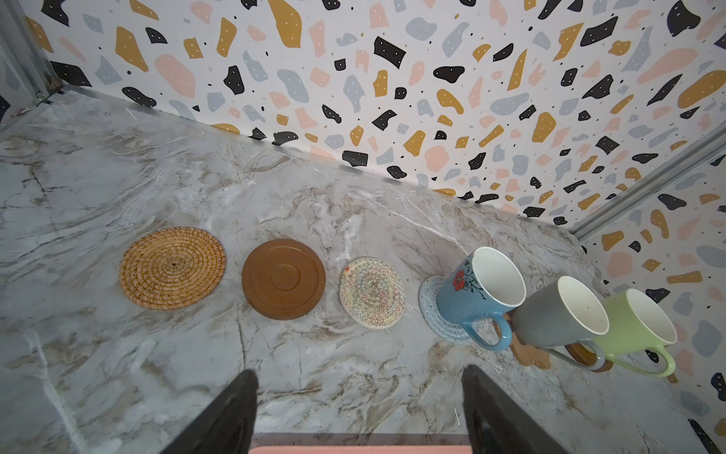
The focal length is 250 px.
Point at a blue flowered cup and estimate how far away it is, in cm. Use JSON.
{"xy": [482, 290], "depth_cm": 31.5}
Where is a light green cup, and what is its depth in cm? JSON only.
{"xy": [641, 327], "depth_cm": 37.8}
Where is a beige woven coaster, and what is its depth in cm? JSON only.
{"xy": [175, 262], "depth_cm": 31.2}
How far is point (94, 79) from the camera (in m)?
0.43
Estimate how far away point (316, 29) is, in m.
0.38
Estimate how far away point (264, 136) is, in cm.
51.3
